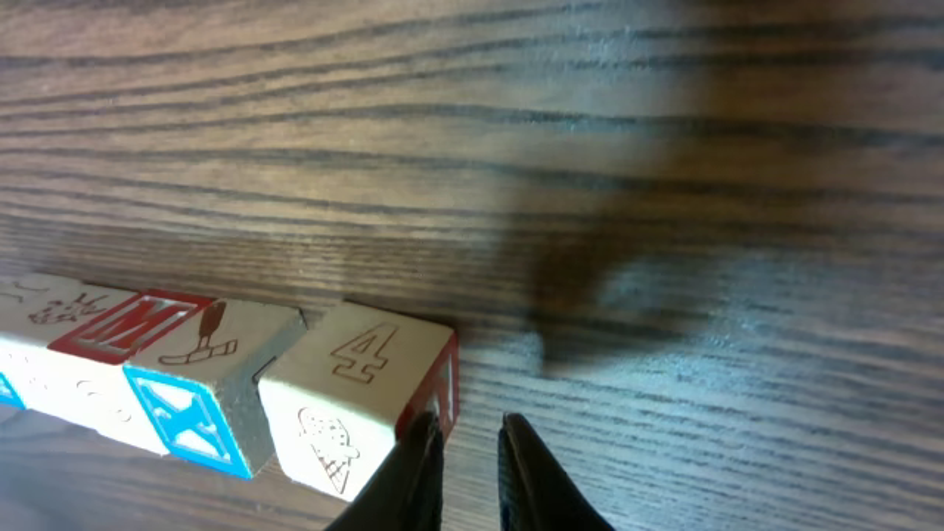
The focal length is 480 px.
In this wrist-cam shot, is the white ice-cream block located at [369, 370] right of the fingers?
no

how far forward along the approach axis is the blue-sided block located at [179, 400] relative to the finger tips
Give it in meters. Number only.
0.012

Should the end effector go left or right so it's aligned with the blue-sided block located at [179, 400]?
left

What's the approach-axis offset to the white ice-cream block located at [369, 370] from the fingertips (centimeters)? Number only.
0.6

